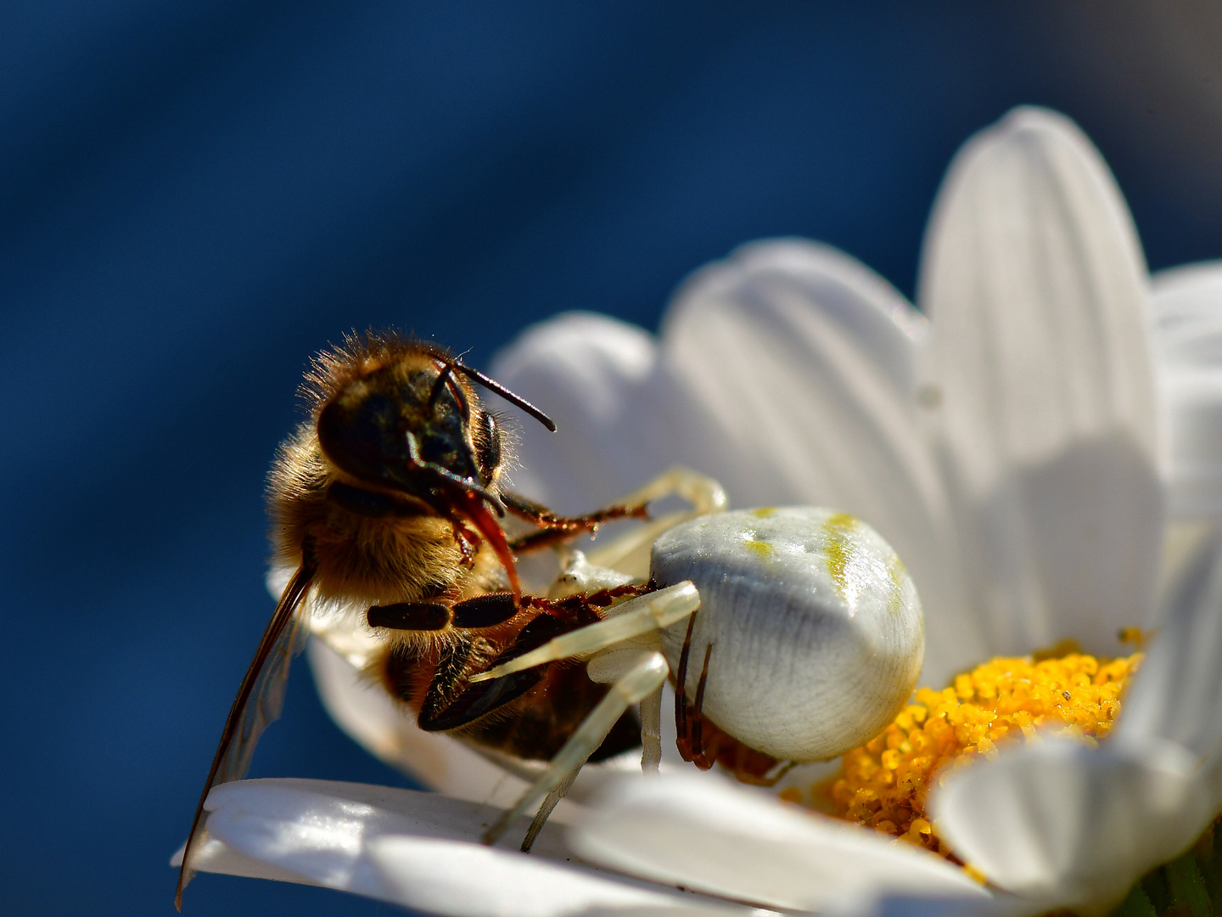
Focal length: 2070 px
What's the white petal at (1046, 385)'s width? Report lengths in inches.
0.2 inches
